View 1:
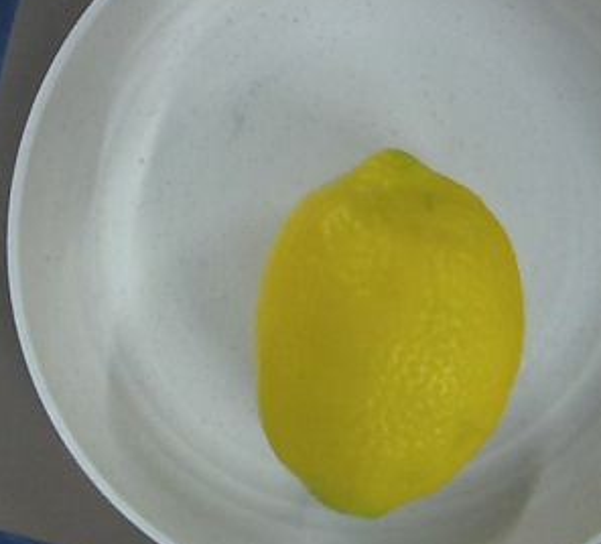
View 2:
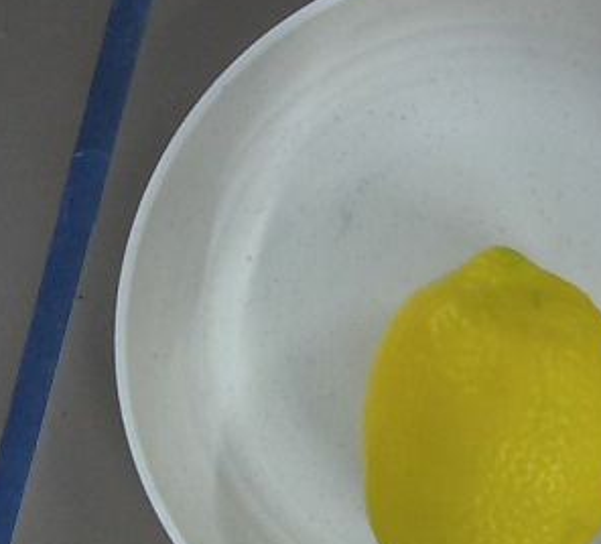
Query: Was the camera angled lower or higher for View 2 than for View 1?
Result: higher
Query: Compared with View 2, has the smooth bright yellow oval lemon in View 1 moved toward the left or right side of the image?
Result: left
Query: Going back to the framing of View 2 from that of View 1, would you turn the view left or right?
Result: left
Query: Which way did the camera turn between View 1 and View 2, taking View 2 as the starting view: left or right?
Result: right
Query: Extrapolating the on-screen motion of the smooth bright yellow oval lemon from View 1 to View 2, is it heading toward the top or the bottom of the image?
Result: the bottom
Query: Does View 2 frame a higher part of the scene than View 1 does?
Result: yes
